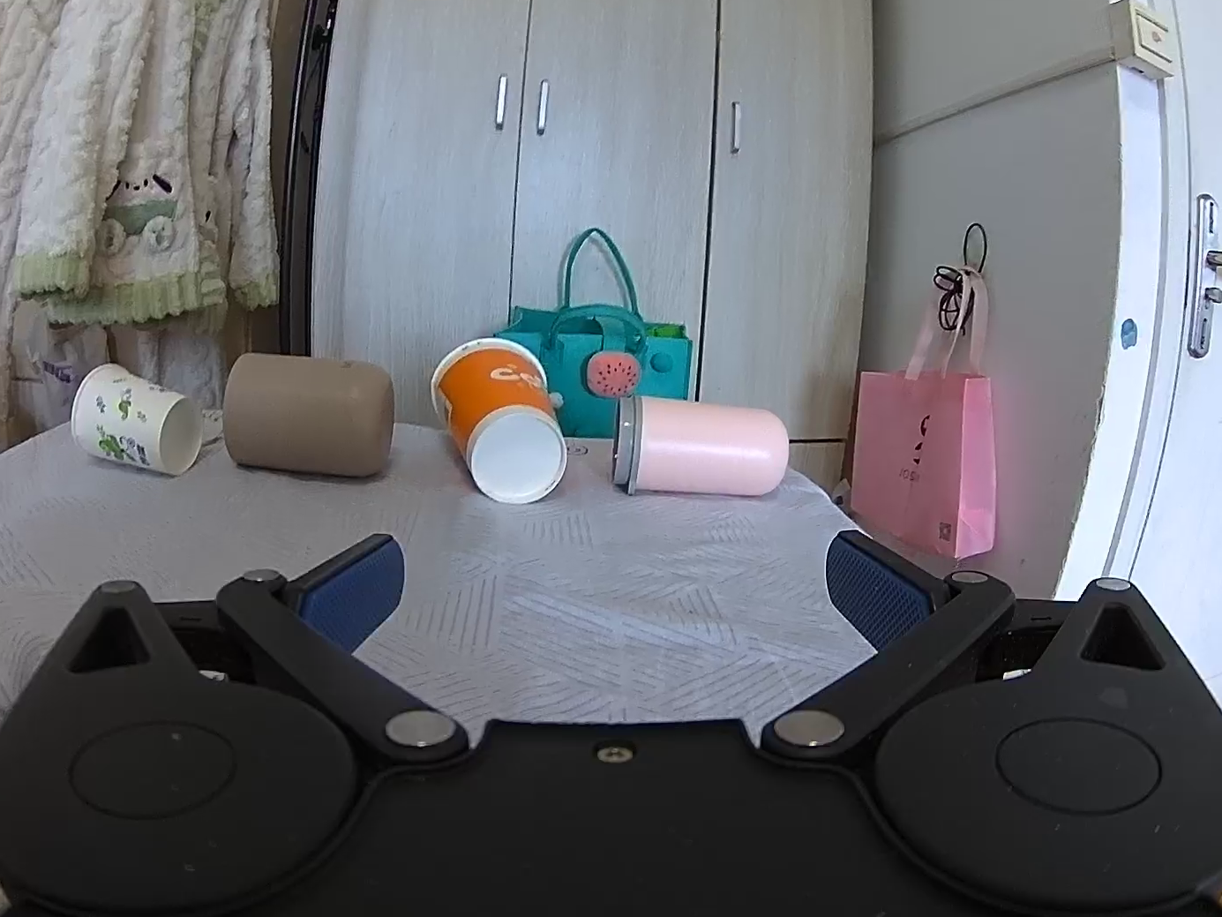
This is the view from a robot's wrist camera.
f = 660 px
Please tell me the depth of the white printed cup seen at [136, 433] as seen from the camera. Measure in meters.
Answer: ~0.336 meters
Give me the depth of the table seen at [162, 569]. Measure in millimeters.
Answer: ~247 millimeters
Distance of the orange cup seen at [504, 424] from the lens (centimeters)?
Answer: ~37.8 centimeters
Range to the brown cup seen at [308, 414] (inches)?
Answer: ~14.6 inches
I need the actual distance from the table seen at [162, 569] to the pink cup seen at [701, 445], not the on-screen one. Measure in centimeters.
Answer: ~31.9 centimeters
